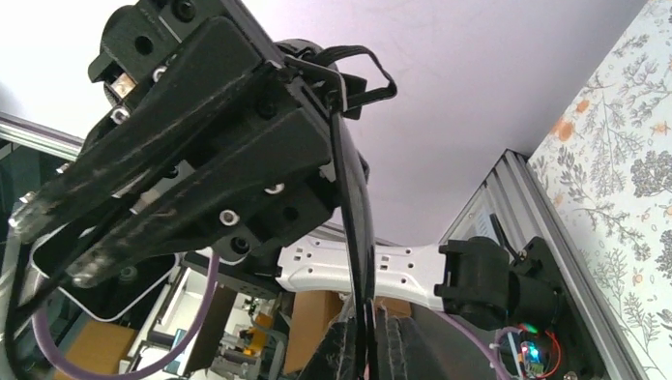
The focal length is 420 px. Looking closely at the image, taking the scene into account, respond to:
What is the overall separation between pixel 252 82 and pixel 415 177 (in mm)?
643

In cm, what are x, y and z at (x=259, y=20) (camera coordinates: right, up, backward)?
(-10.9, 24.4, -61.0)

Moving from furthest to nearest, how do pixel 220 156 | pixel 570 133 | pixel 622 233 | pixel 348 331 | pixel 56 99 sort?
pixel 56 99 → pixel 570 133 → pixel 622 233 → pixel 220 156 → pixel 348 331

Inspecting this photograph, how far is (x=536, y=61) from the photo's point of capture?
60.4 centimetres

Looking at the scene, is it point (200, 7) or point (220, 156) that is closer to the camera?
point (220, 156)

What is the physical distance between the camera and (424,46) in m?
0.609

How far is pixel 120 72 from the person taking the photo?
166mm

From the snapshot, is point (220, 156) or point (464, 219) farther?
point (464, 219)

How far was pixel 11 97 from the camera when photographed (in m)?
0.734

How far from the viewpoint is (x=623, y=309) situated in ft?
1.263

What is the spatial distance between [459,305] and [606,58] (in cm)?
39.5

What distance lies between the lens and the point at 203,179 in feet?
0.361

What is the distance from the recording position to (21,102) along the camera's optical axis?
738 millimetres

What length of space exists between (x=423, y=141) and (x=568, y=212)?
26.9 cm

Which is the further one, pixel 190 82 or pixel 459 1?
pixel 459 1

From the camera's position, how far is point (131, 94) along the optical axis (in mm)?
149

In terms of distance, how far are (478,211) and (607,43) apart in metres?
0.328

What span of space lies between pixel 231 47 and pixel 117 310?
121mm

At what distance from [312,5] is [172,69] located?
52.7 cm

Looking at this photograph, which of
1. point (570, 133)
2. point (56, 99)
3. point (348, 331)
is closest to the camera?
point (348, 331)

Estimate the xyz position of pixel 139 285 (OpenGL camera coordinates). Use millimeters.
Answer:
(-82, -40, -179)

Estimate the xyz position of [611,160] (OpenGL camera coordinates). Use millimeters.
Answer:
(326, 34, -465)

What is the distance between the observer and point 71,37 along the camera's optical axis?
2.162ft
